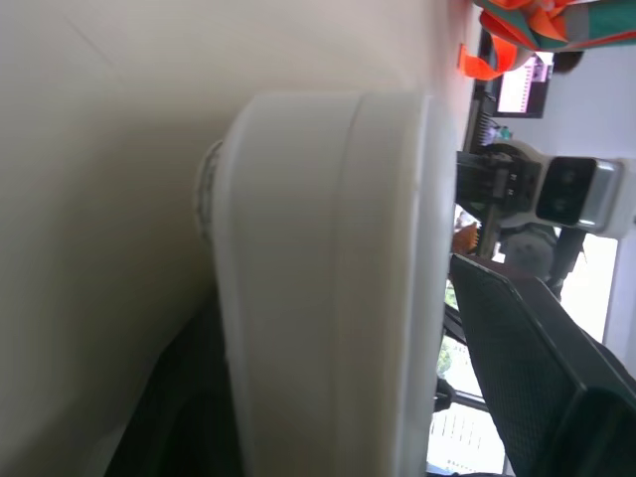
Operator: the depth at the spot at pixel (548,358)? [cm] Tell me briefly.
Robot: It's roughly 6.0 cm from the lens.
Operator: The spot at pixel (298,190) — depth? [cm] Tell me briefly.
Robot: Maybe 5.4 cm.
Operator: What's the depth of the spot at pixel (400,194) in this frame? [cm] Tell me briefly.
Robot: Roughly 5.3 cm from the viewpoint.
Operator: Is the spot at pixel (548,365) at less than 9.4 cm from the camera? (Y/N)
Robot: Y
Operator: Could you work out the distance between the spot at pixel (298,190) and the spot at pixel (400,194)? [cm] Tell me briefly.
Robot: Straight line: 1.4 cm.
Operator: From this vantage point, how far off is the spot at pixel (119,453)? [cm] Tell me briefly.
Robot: I'd say 5.7 cm.
